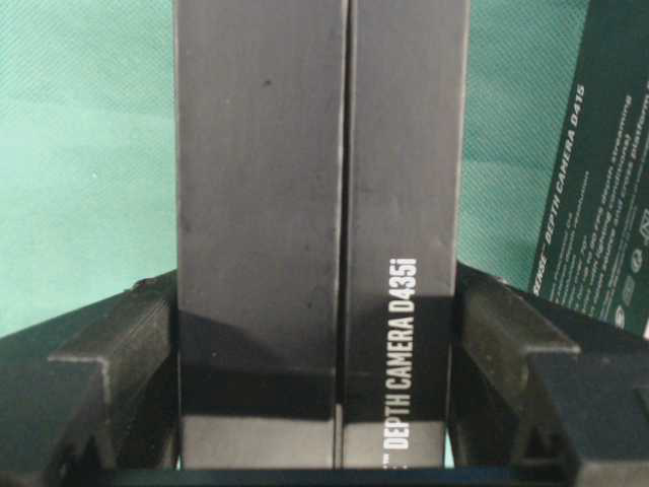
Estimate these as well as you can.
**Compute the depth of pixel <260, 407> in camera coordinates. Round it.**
roughly 12 cm

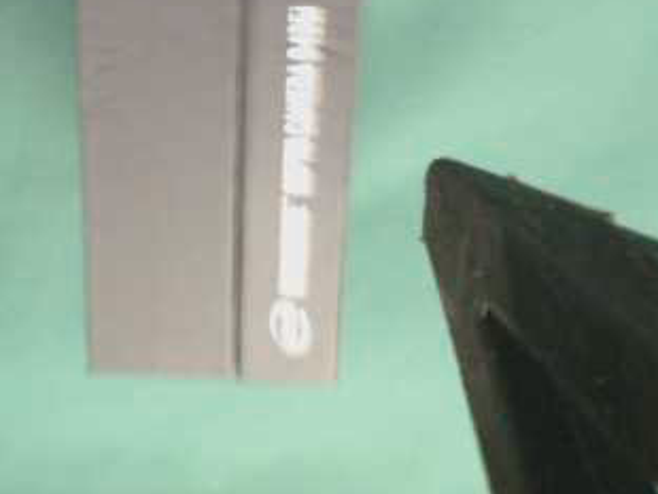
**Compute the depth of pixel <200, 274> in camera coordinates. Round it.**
roughly 27 cm

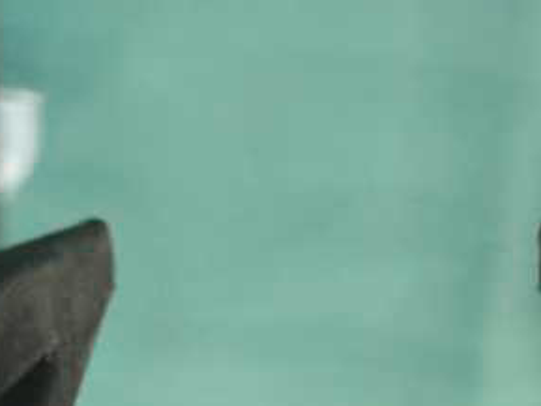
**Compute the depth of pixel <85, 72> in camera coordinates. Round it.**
roughly 41 cm

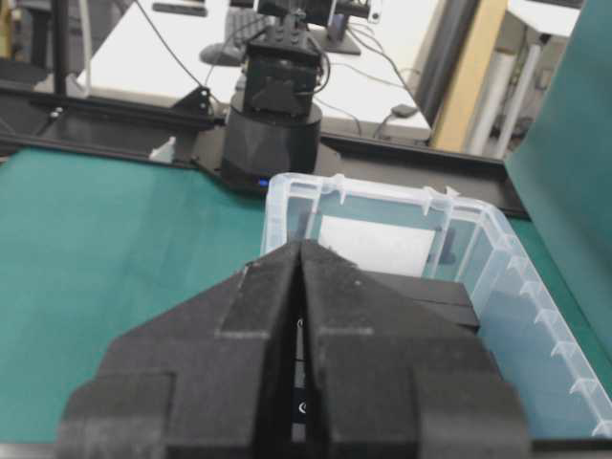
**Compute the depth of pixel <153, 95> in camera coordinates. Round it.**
roughly 110 cm

